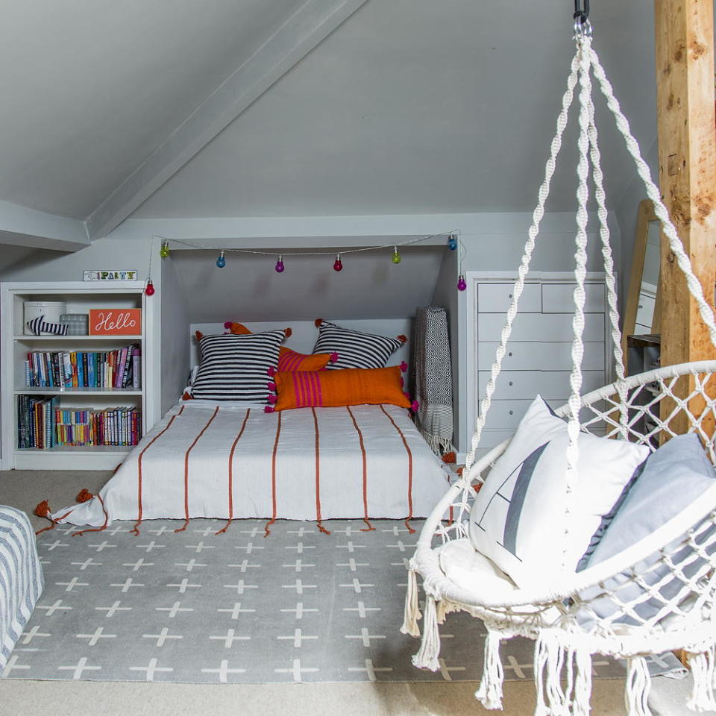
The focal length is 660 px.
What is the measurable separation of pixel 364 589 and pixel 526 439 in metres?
0.93

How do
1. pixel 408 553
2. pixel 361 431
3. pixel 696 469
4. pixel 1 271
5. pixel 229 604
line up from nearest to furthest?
pixel 696 469 < pixel 229 604 < pixel 408 553 < pixel 361 431 < pixel 1 271

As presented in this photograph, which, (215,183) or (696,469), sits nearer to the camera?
(696,469)

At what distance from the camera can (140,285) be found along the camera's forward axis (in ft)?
13.0

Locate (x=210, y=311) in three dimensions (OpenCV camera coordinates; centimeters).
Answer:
(-105, -33, 473)

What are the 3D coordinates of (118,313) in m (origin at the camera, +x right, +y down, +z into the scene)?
(-1.46, -0.27, 4.05)

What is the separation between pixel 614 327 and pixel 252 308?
3.22 m

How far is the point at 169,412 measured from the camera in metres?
3.97

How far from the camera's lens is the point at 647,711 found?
1285 millimetres

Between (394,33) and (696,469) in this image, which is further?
(394,33)

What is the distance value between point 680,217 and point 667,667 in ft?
4.25

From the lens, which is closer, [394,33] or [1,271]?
[394,33]

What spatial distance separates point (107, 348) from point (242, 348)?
898 millimetres

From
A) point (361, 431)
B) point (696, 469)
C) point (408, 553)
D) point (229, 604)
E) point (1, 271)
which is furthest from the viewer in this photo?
point (1, 271)

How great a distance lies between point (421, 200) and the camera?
382 centimetres

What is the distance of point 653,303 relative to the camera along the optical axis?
3.47 metres

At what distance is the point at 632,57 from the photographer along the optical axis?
9.47 ft

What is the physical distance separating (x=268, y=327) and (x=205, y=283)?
657 mm

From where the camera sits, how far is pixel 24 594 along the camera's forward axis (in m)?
2.13

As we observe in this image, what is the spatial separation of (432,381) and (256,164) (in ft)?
5.51

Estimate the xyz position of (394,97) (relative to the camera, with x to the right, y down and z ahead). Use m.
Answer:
(0.17, -1.19, 3.05)

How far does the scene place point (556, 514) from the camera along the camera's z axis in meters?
1.48

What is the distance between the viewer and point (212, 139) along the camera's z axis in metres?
3.29
